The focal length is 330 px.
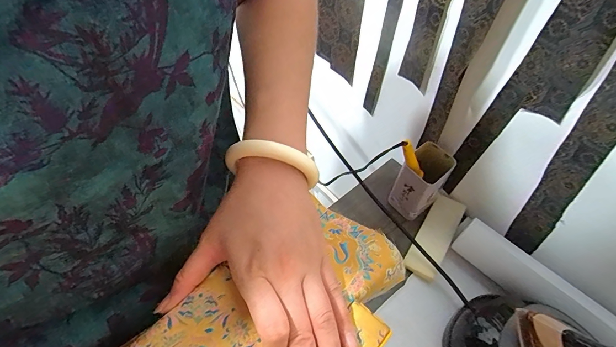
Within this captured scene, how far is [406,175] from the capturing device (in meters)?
0.508

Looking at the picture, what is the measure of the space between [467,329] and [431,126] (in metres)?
0.297

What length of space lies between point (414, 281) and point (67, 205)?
46.4 centimetres

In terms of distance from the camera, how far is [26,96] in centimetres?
13.6

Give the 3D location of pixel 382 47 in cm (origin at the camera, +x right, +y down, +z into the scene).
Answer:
(12.0, -20.3, 53.0)

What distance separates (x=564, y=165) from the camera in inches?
16.07

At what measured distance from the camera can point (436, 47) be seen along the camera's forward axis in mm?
451

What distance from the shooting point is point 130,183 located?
0.201 meters

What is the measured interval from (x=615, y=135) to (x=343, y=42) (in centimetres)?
40.9

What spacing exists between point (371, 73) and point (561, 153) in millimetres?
309

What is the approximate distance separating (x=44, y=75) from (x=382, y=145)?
1.898ft

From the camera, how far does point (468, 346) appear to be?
0.424 m

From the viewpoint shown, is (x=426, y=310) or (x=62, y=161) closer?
(x=62, y=161)

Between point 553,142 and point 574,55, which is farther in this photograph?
point 553,142

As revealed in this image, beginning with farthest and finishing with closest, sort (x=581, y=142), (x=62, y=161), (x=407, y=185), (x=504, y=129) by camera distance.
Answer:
(x=407, y=185) → (x=504, y=129) → (x=581, y=142) → (x=62, y=161)

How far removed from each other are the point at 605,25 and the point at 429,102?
23.0 cm

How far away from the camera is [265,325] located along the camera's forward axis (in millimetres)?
202

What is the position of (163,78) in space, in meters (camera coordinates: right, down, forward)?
(-0.078, -0.051, 0.177)

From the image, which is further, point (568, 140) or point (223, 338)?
point (568, 140)

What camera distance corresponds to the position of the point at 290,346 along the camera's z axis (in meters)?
0.208

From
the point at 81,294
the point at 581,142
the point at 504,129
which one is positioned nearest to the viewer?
the point at 81,294

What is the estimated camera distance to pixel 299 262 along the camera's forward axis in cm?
23.0

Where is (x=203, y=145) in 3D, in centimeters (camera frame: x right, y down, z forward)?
(-7.2, -2.0, 22.7)
